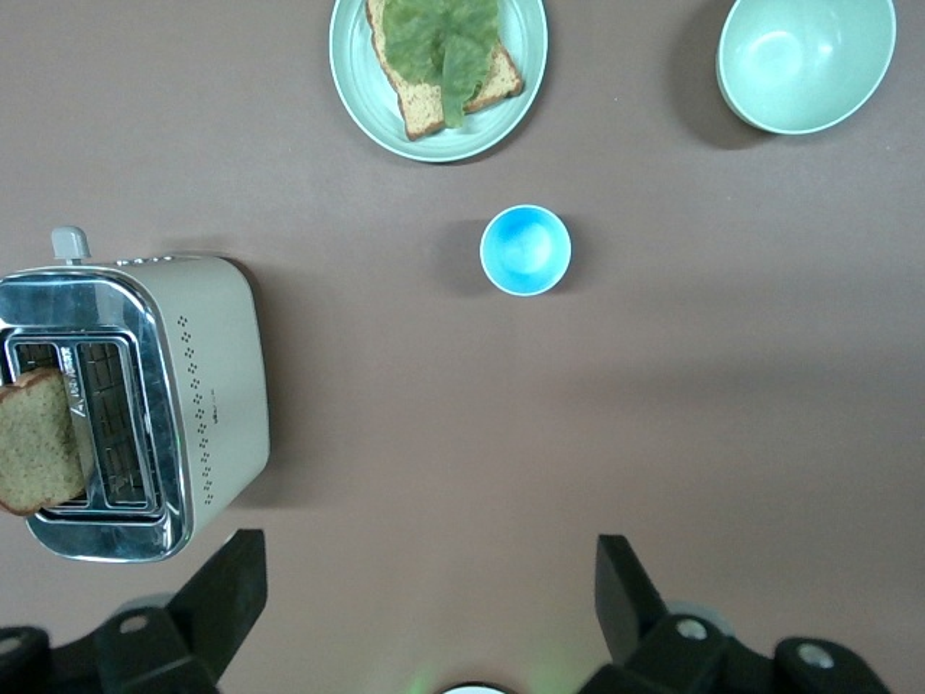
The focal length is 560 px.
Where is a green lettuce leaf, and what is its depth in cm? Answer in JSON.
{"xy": [441, 42], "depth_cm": 49.3}
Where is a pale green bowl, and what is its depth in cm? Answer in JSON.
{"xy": [801, 64], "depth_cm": 49.4}
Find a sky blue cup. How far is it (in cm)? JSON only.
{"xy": [525, 252], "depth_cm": 55.6}
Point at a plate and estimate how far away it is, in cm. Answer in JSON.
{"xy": [367, 94], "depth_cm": 53.3}
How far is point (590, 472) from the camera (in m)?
0.606
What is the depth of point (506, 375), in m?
0.592
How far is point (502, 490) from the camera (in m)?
0.621
